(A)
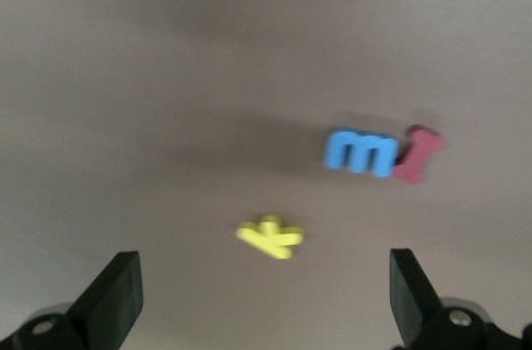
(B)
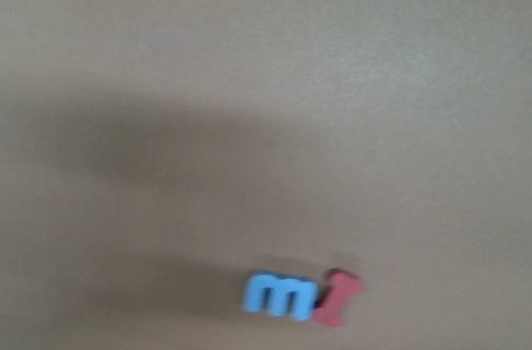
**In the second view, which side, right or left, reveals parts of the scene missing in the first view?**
right

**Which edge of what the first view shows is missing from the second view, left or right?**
left

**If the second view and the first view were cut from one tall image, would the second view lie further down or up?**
up

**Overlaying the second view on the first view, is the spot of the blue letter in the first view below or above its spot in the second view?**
above

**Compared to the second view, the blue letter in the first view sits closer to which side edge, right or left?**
right

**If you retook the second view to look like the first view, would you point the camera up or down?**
down

